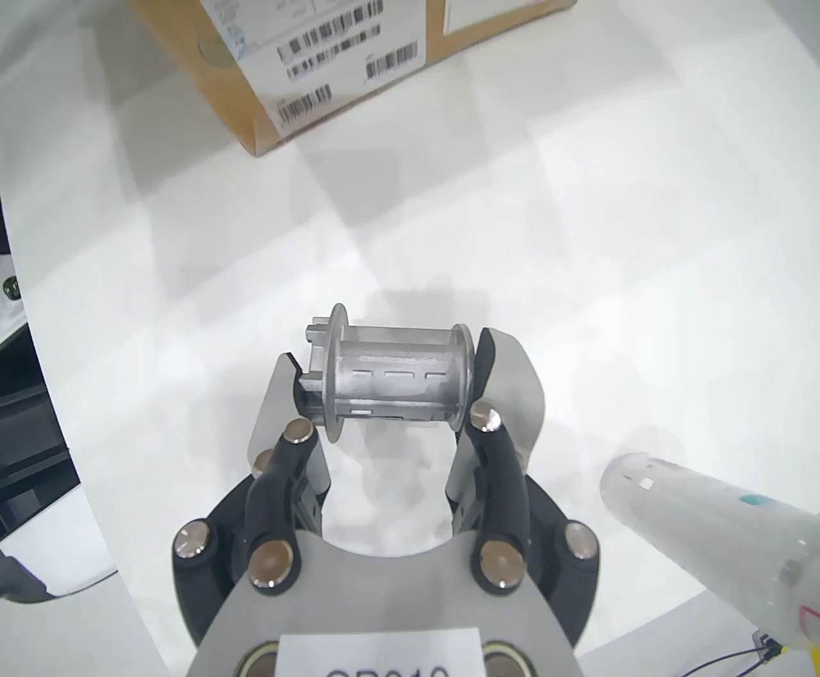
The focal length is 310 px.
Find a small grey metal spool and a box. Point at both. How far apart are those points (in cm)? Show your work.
Small grey metal spool: pixel (366, 372), depth: about 10.3 cm
Box: pixel (274, 66), depth: about 14.1 cm
Difference across the image: about 15.0 cm
Depth difference = 14.1 - 10.3 = 3.8 cm
Total distance = sqrt(difference across the image^2 + depth difference^2) = sqrt(15.0^2 + 3.8^2) = 15.5 cm
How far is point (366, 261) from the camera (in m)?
0.185
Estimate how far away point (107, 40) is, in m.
0.220
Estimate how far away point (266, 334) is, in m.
0.187
